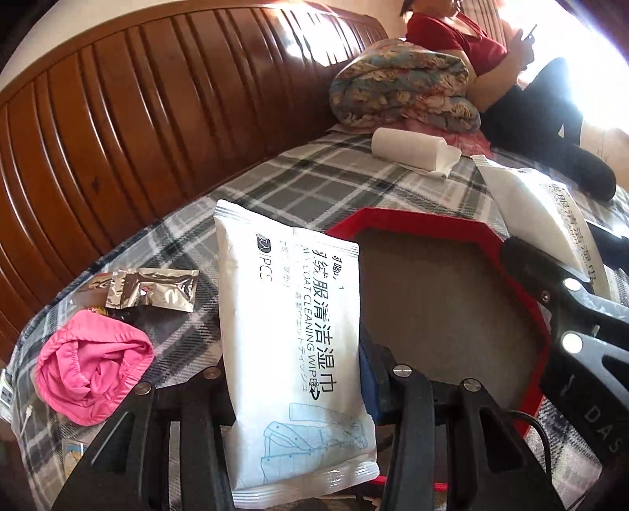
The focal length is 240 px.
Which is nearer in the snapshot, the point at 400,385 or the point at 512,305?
the point at 400,385

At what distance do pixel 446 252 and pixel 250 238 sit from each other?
22.7 cm

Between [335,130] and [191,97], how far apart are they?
1.463ft

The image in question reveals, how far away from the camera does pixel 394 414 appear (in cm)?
6.5

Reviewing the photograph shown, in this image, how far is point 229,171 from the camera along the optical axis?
1.744ft

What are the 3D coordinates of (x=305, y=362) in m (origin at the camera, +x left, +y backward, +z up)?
(0.001, -0.082, -0.036)

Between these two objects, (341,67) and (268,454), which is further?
(341,67)

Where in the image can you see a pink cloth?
(94, 365)

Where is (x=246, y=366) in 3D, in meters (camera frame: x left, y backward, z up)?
(0.020, -0.072, -0.034)

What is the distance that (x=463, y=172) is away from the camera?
0.385 m

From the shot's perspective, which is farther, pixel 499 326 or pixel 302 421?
pixel 499 326

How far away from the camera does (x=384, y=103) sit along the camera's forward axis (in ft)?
1.687

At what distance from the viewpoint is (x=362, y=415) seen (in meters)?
0.083

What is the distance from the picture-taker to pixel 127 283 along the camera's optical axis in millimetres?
260

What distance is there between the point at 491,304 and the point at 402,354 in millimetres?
104

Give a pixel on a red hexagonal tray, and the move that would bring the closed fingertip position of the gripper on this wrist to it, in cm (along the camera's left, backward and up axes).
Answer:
[416,224], offset (-12.6, -12.9, 7.8)

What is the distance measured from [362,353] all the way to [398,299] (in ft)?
0.423

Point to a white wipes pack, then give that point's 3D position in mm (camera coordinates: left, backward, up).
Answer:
(293, 334), at (6, -84, -26)

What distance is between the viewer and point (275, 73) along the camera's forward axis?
494mm

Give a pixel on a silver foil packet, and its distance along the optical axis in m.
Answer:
[153, 291], 0.264 m

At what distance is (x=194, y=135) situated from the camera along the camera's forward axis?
432mm
